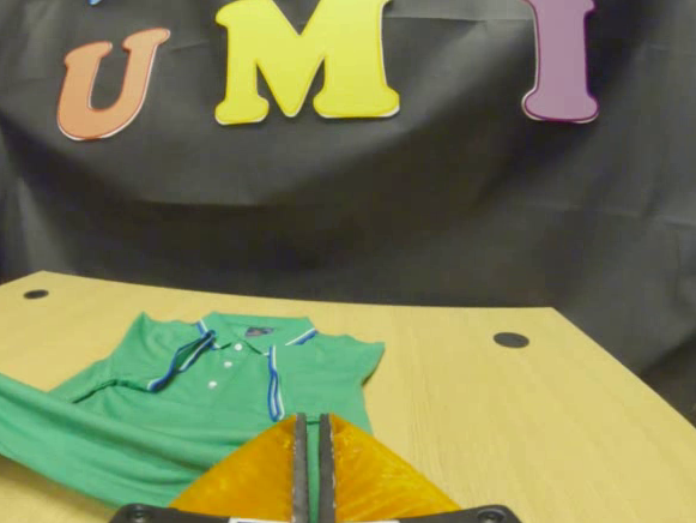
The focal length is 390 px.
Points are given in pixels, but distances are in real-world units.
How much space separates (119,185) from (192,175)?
186 mm

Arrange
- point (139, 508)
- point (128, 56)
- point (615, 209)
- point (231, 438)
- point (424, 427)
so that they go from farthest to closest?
1. point (128, 56)
2. point (615, 209)
3. point (424, 427)
4. point (231, 438)
5. point (139, 508)

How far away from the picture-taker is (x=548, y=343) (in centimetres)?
52.1

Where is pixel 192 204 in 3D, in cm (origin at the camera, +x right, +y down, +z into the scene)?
(-30.8, -12.8, 71.0)

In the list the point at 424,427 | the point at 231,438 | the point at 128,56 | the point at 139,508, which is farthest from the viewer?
the point at 128,56

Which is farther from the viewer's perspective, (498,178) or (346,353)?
(498,178)

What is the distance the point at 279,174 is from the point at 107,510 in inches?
24.88

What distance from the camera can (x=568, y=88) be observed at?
514 millimetres

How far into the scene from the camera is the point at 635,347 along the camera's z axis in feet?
1.809

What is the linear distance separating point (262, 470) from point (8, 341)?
22.98 inches

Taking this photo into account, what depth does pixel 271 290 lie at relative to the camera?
2.478ft

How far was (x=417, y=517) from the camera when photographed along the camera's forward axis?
6.9 cm

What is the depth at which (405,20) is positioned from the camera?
0.552 meters

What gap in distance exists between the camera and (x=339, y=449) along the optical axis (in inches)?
4.60

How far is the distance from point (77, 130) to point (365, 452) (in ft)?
3.183

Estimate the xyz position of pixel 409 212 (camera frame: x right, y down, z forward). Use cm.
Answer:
(10.9, -9.6, 66.8)

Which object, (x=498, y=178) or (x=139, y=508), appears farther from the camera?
(x=498, y=178)

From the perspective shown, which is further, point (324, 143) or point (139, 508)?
point (324, 143)

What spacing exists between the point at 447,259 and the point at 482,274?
73mm

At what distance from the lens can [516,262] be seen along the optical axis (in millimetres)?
659

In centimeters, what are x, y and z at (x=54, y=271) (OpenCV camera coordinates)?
(-77.4, 3.7, 80.3)

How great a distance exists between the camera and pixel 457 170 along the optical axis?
2.052 ft

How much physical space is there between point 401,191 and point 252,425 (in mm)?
492
